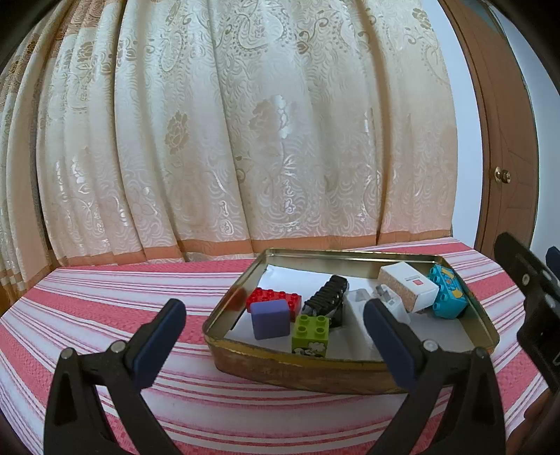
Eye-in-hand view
**In terms of distance to the camera, which is greater: the tin tray at (315, 373) or the striped cloth at (105, 301)?**
striped cloth

**8 cm: is the spot at pixel (200, 370) farther than that from the camera? Reply YES or NO.**
YES

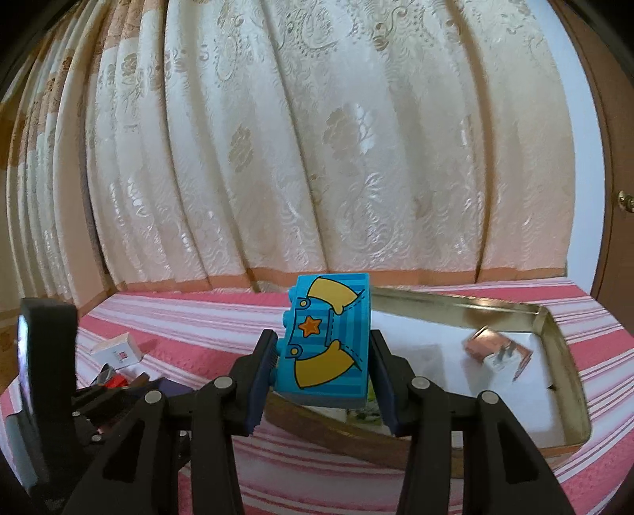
**In terms of distance to the camera, which is greater: the metal tin at (455, 300) or the spot at pixel (292, 475)?**
metal tin at (455, 300)

**40 cm: is the white plug adapter at (499, 356) farther than that from the camera? Reply YES or NO.**
NO

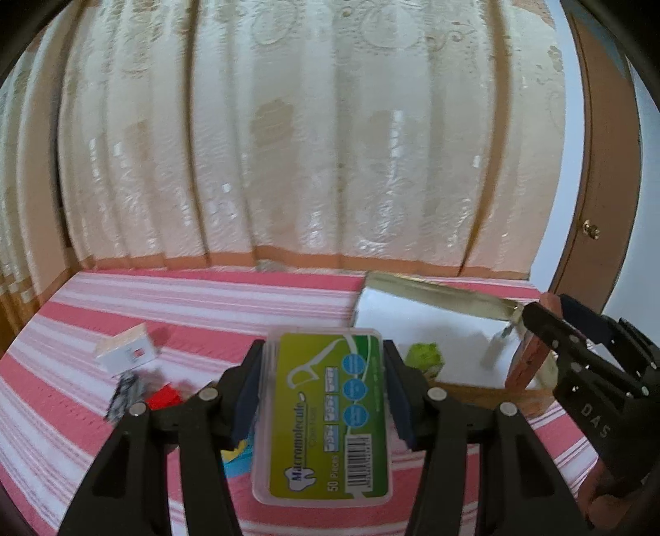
**In terms of distance to the camera, which is greater: the curtain at (288, 144) or the small white box at (126, 350)?**
curtain

**7 cm: is the pink box at (528, 363) farther than that from the camera? Reply YES or NO.**
YES

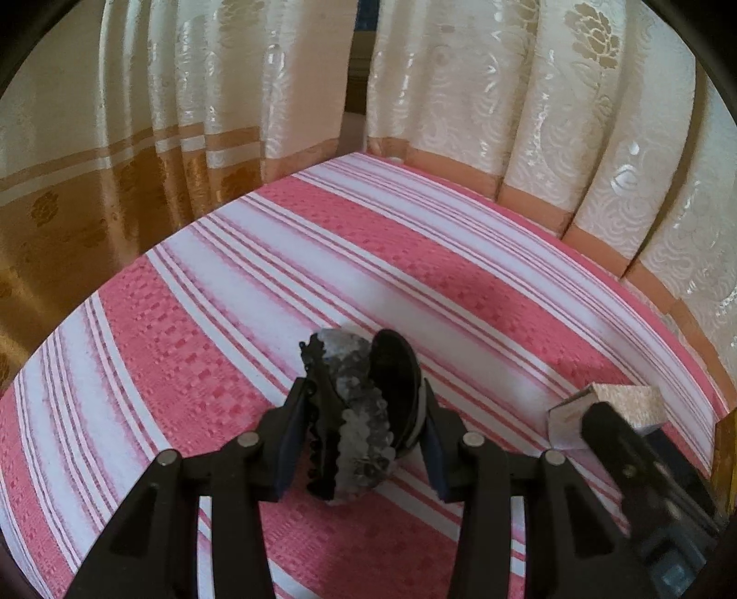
**In terms of distance to the camera, which is greater: the pink-and-white striped cloth at (231, 322) or the spot at pixel (247, 464)?**
pink-and-white striped cloth at (231, 322)

**10 cm: is the spot at pixel (426, 243) farther than that from the camera? Reply YES or NO.**
YES

